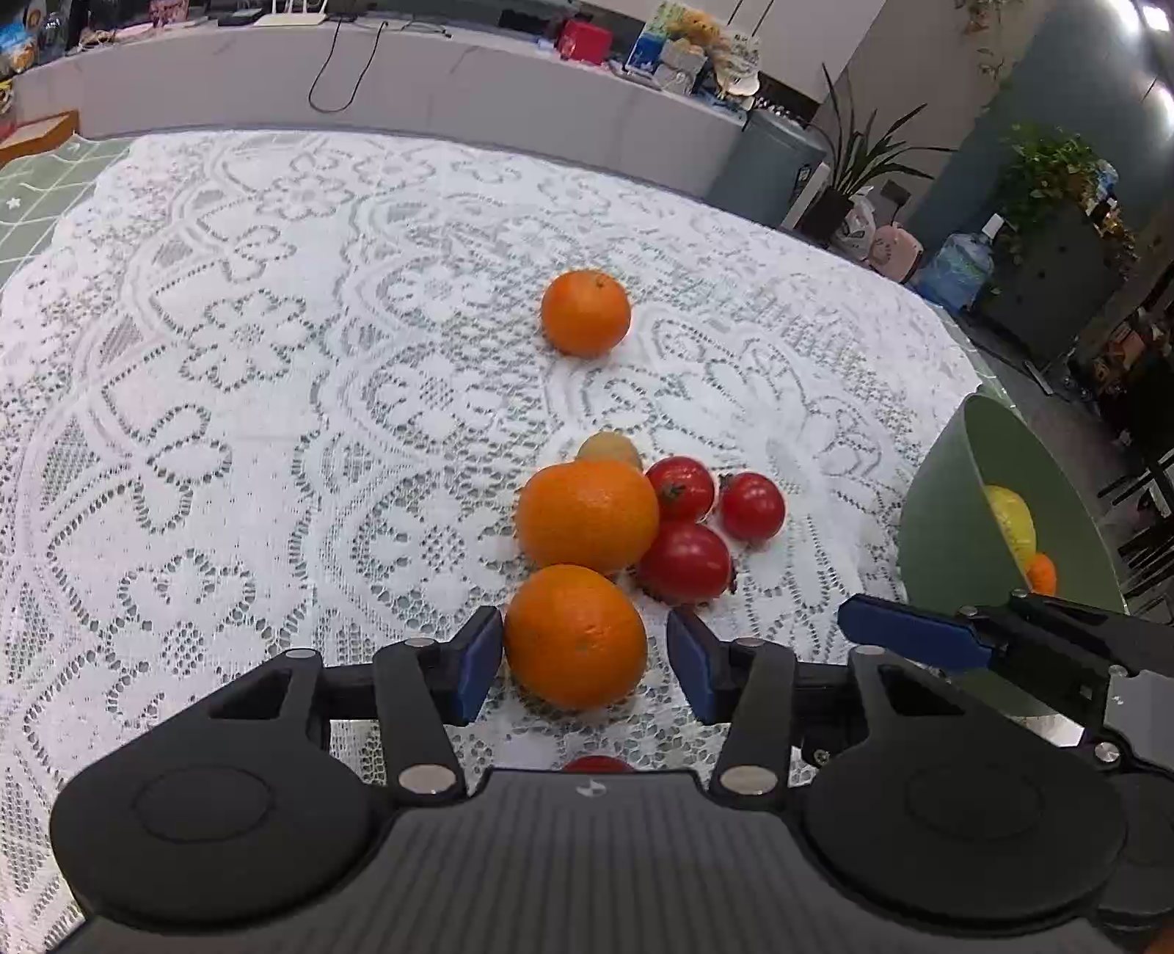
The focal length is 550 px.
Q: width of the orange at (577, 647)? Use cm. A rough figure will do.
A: 4
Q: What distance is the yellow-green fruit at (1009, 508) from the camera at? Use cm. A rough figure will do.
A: 24
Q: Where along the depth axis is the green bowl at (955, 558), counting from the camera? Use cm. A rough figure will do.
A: 21
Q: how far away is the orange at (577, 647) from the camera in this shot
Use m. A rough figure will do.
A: 0.13
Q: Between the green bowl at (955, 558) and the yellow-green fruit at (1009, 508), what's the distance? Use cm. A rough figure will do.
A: 8
